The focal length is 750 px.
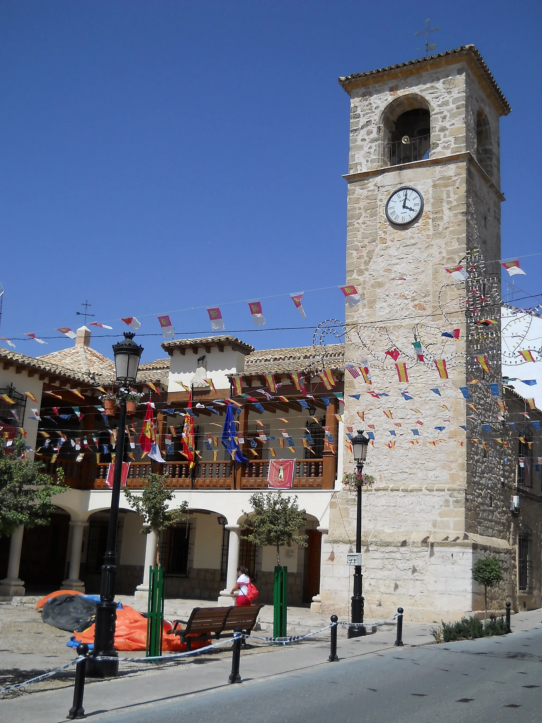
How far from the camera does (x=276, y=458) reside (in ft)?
79.0

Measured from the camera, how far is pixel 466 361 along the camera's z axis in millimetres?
19172

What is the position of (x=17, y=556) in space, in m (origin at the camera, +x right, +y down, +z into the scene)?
(-7.52, 5.78, 22.25)

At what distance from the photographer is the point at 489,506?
66.0 feet

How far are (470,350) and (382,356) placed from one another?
2339 mm

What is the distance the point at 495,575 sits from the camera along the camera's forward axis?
1752 cm

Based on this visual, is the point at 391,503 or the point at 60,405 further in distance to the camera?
the point at 60,405

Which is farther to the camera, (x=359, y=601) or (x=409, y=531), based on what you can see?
(x=409, y=531)

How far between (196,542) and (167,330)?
36.2ft

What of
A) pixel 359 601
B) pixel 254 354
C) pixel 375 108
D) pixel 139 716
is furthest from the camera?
pixel 254 354

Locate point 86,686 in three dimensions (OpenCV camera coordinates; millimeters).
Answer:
(-2118, 3732, 8633)

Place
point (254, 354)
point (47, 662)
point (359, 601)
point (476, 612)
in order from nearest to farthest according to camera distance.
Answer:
point (47, 662) → point (359, 601) → point (476, 612) → point (254, 354)

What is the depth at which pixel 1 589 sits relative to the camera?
71.5 ft

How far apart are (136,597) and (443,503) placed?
376 inches

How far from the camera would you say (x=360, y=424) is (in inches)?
798

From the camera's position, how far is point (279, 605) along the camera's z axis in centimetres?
1302

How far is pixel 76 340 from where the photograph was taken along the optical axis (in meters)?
32.8

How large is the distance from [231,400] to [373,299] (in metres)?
5.05

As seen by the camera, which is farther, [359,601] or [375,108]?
[375,108]

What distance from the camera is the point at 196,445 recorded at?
81.6ft

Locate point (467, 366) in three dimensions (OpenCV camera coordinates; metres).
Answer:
(5.02, 0.12, 19.20)

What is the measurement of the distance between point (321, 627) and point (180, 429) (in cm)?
947

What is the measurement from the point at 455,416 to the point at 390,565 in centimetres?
409
